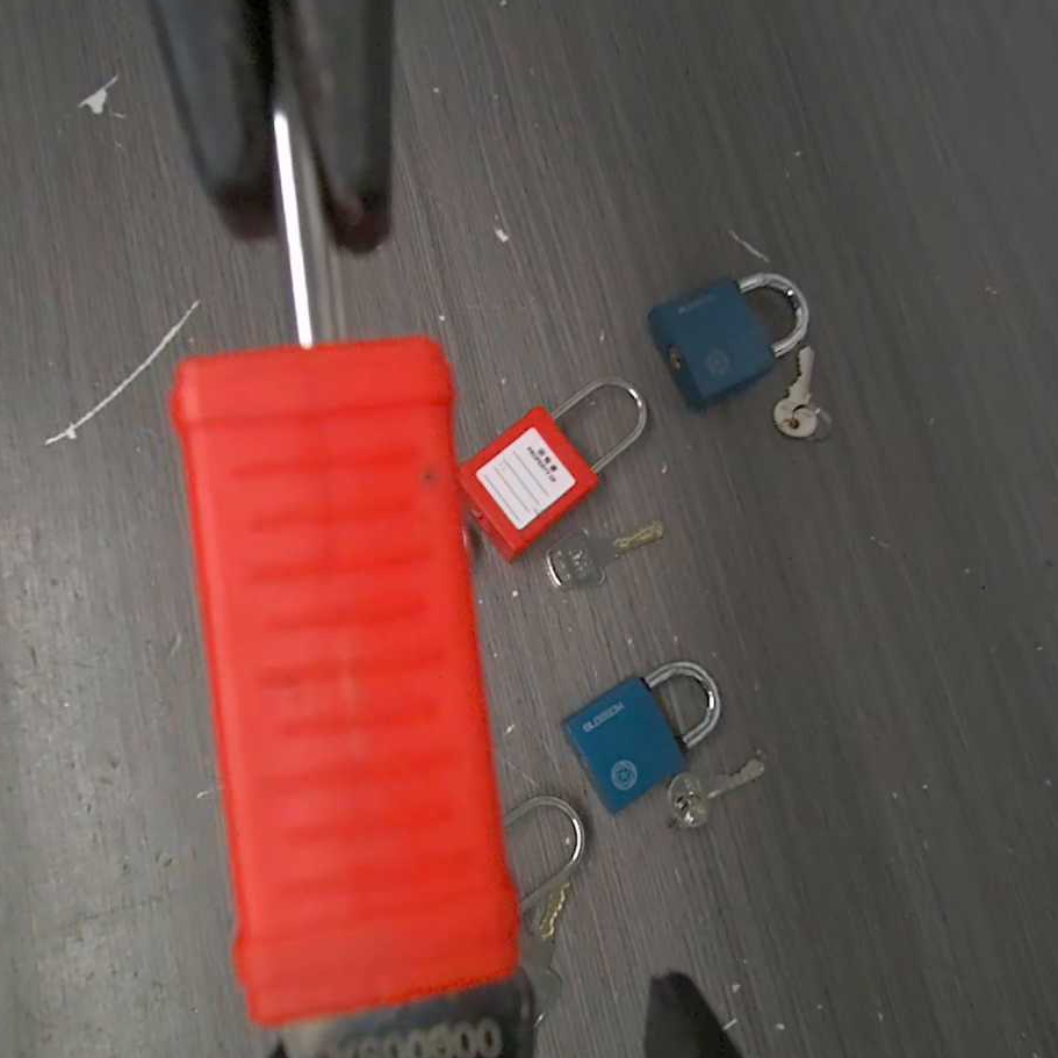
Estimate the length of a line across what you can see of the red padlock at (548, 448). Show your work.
True size ≈ 3.8 cm
Opposite edges: (523, 418), (588, 494)
Apparent size = √((588 − 523)² + (494 − 418)²) = 100 px
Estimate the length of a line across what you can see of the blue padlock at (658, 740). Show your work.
True size ≈ 3.8 cm
Opposite edges: (622, 683), (678, 773)
Apparent size = √((678 − 622)² + (773 − 683)²) = 106 px
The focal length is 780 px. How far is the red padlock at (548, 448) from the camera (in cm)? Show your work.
Distance from the camera = focal length × true size ÷ apparent size = 780 × 3.8 ÷ 100 = 29.6 cm
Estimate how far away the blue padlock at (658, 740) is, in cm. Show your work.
Distance from the camera = focal length × true size ÷ apparent size = 780 × 3.8 ÷ 106 = 28.0 cm
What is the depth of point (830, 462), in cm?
35.0
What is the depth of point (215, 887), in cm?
28.0
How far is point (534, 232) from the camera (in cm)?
35.1
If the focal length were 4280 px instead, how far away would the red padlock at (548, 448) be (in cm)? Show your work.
Distance from the camera = focal length × true size ÷ apparent size = 4280 × 3.8 ÷ 100 = 162.6 cm
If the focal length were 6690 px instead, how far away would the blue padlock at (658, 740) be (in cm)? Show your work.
Distance from the camera = focal length × true size ÷ apparent size = 6690 × 3.8 ÷ 106 = 239.8 cm
